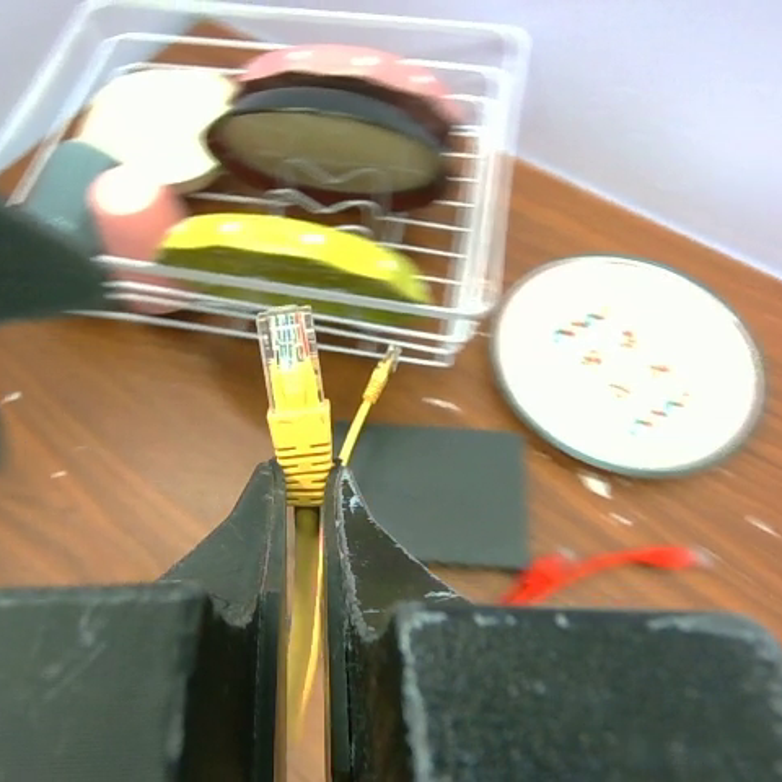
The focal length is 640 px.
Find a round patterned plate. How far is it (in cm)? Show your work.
Position in the image: (621, 359)
Opposite edges: (504, 304), (751, 428)
Size in pixels = sqrt((751 - 504)^2 + (428 - 304)^2) = 276 px
True size: about 20.3 cm
Depth = focal length * true size / size in pixels = 640 * 20.3 / 276 = 47.1 cm
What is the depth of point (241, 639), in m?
0.045
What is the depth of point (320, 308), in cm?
46.8
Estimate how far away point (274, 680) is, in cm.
6.5
